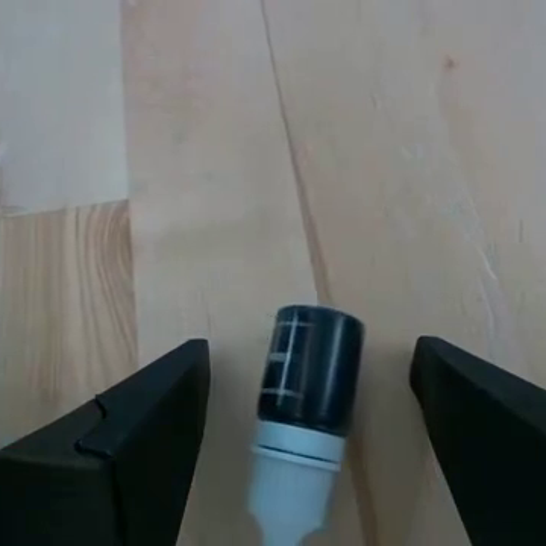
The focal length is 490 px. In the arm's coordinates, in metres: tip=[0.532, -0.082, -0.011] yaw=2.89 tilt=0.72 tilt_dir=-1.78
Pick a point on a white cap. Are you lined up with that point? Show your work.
White cap: pixel (276, 478)
Where the gripper would land if lowered vertically: (317, 363)
Gap right in the picture ≈ -0.008 m
Gap up in the picture ≈ -0.024 m
Picture right, in the arm's axes = (cos(yaw), sin(yaw)) = (cos(2.89), sin(2.89)) = (-0.969, 0.249)
Picture up, in the arm's axes = (-sin(yaw), cos(yaw)) = (-0.249, -0.969)
Move = gap right × picture right + gap up × picture up = -0.008 × (-0.969, 0.249) + (-0.024) × (-0.249, -0.969) = (0.014, 0.021) m
Goal = tip + move = (0.532, -0.082) + (0.014, 0.021) = (0.546, -0.061) m
Distance to move = √(0.014² + 0.021²) = 0.025 m
Lined up (within 0.02 m)? 0.025 ≥ 0.02, so no
